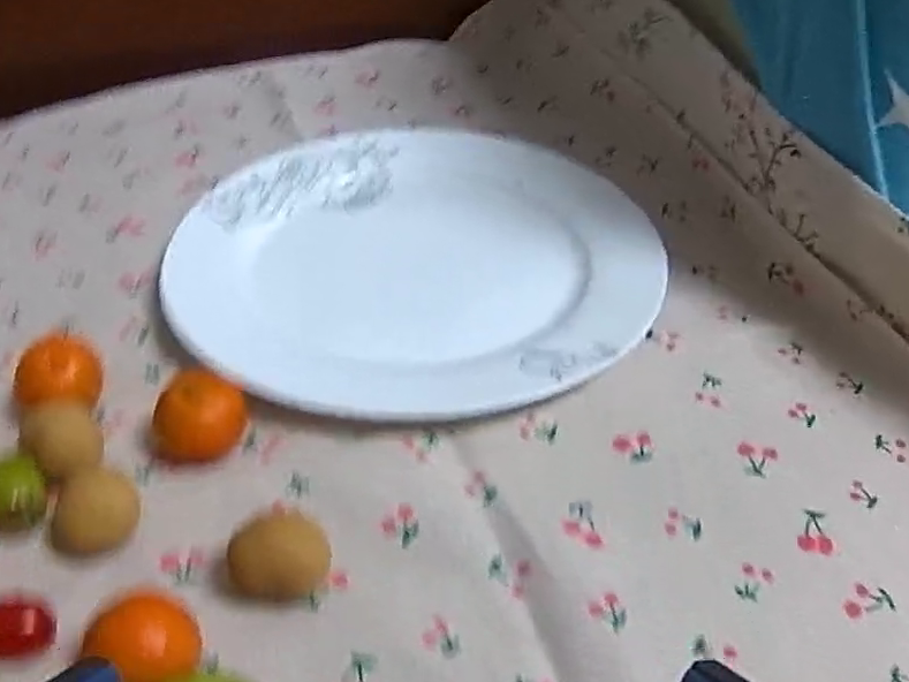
Depth estimate for the cherry-print cloth at (842,484), please. In mm, please.
About 262 millimeters from the camera.
What is the depth value of the white plate at (413,271) in mm?
The depth is 343 millimeters.
I'm about to grab the tan round fruit at (279,557). How wide is it in mm?
About 29 millimeters, judging by the image.
What's the camera depth reading for the tan round fruit at (279,557) in mm?
Approximately 232 millimeters.
Using depth, how far is the cherry-print cloth at (842,484) from the white plate at (413,271) in mm?
My estimate is 186 millimeters.
